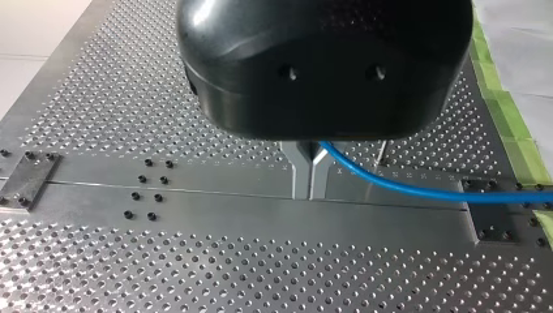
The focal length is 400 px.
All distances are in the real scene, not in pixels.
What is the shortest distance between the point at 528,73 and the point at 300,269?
0.60 metres

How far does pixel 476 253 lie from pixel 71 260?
0.49 meters

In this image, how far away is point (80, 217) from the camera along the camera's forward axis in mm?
512

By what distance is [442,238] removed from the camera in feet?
1.66

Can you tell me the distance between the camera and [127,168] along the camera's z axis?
0.57 meters

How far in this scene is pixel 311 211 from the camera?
526 millimetres

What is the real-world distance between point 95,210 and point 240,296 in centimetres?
22.5

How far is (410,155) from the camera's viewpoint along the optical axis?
0.60 meters

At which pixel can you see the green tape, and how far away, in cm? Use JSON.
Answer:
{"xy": [504, 110], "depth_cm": 67.1}

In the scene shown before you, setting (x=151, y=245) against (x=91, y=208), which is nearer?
(x=151, y=245)

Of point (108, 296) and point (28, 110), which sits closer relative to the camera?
point (108, 296)

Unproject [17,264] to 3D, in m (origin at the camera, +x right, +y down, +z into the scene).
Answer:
(-0.310, 0.112, 0.467)

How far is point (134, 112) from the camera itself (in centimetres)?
64.4

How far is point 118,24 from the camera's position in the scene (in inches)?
32.15

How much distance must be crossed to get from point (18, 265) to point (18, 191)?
0.371 ft

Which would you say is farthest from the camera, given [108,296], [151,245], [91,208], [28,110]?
[28,110]

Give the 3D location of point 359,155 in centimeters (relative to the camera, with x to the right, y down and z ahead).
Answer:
(11.8, -2.0, 59.7)

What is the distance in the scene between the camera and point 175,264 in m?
0.47
